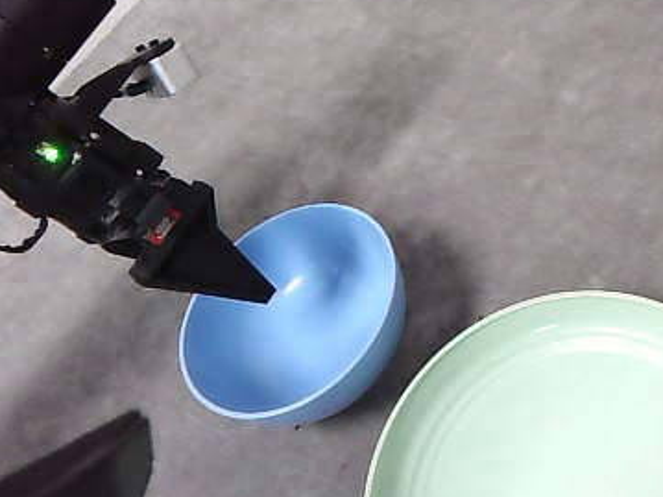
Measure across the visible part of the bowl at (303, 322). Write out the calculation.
Actual span ~ 13.1 cm
Edge pixels: (223, 414), (377, 223)
Span in the image = sqrt((377 - 223)**2 + (414 - 223)**2) = 245 px
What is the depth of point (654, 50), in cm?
53.8
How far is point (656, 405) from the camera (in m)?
0.401
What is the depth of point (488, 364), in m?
0.440
